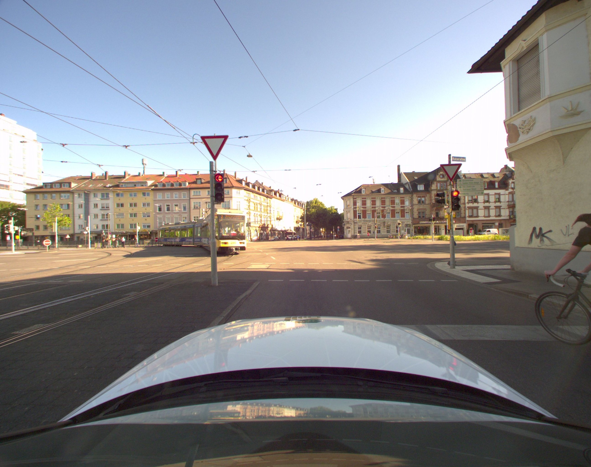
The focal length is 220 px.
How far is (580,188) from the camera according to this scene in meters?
5.77

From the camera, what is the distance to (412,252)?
15757mm

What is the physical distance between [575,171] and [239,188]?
58825 millimetres

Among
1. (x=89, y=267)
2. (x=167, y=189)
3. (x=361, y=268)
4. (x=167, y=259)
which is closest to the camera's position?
(x=361, y=268)

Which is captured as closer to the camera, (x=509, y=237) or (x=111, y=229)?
(x=509, y=237)

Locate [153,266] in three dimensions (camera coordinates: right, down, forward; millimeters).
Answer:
(-7032, 1608, 10626)

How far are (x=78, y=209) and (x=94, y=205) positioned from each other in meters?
4.37

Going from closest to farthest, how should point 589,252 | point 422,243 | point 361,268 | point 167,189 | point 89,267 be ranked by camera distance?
point 589,252 → point 361,268 → point 89,267 → point 422,243 → point 167,189

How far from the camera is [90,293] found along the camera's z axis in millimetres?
5683

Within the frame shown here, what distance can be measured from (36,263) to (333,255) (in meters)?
18.9

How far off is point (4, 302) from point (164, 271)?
13.3 feet

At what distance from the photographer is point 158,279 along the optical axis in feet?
24.2

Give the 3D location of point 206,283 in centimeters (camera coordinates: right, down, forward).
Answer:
(-274, 149, 649)

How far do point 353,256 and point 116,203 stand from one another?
69.3m

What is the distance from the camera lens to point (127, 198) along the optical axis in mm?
58482

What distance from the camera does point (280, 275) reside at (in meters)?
7.89

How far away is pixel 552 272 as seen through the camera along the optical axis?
3006 mm

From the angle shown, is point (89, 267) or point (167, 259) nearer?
point (89, 267)

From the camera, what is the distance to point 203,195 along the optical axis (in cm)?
5820

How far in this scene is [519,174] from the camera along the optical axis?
24.2 feet

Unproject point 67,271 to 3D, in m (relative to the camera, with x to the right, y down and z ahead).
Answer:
(-10.09, 1.69, 9.62)

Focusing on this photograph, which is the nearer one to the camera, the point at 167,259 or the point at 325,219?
the point at 167,259

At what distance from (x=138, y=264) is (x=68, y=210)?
234 ft
